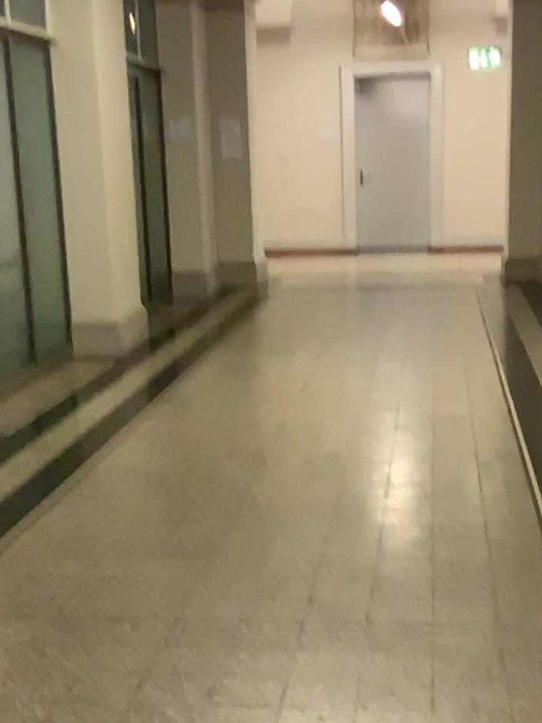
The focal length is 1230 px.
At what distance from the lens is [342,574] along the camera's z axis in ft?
13.6

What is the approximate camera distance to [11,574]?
4264mm

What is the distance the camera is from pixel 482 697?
3.18m

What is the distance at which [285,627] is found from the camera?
12.2 ft

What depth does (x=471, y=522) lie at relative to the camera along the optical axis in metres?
4.64

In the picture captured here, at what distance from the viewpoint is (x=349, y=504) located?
16.1 ft

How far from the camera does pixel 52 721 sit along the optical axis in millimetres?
3142
